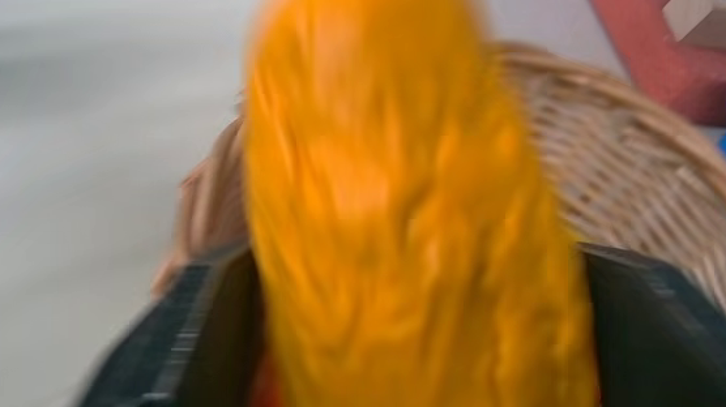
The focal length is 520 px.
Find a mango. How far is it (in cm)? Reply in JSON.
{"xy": [406, 223], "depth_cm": 7.4}
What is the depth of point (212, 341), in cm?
6.9
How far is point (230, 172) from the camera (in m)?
0.146
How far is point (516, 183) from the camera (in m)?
0.078
